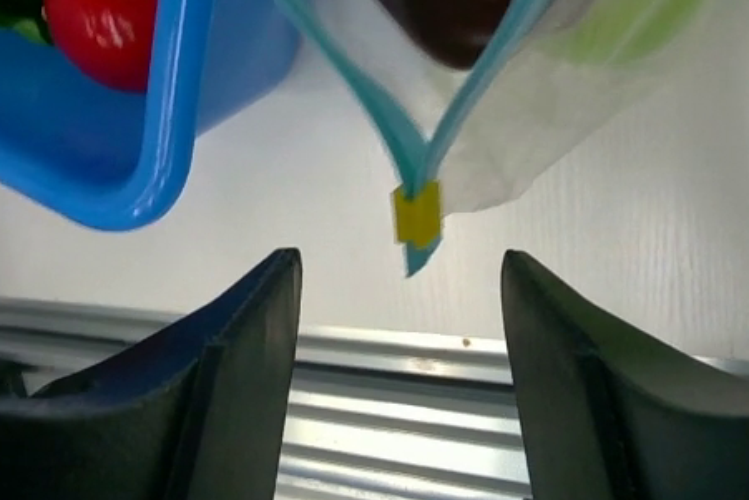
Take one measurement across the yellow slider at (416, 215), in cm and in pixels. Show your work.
Real size ≈ 1.4 cm
Edges: (416, 193), (416, 250)
Size in pixels = 250 - 193 = 57 px
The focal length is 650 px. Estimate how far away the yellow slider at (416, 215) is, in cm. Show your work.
Distance from the camera = focal length · real size / size in pixels = 650 · 1.4 / 57 = 16.0 cm
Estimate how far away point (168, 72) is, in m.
0.209
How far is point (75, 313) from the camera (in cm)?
45.0
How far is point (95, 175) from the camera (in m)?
0.244
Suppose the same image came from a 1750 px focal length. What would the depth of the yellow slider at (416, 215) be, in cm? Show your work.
Distance from the camera = focal length · real size / size in pixels = 1750 · 1.4 / 57 = 43.0 cm
